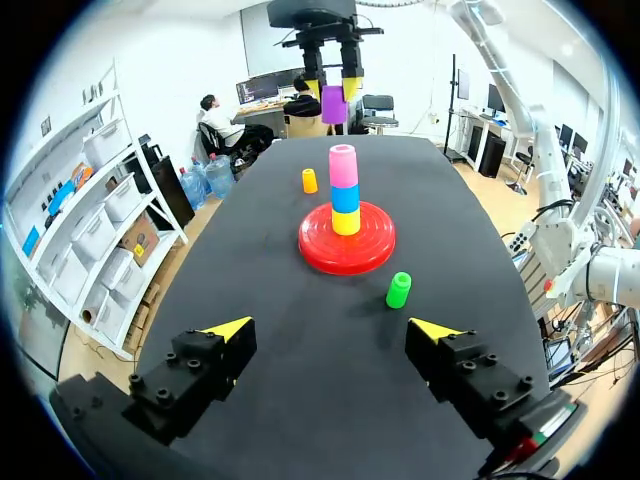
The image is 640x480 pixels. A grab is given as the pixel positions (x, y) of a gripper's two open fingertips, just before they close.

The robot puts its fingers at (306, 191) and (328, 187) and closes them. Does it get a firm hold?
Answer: No

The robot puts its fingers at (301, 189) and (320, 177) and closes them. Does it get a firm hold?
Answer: Yes

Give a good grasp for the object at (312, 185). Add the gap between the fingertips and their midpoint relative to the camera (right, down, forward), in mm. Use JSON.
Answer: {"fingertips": [[299, 184], [320, 181]], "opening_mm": 49, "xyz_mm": [-48, -146, 485]}

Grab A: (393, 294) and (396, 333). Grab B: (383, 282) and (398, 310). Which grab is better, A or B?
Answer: B

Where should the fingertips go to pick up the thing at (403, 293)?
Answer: [[381, 288], [414, 299]]

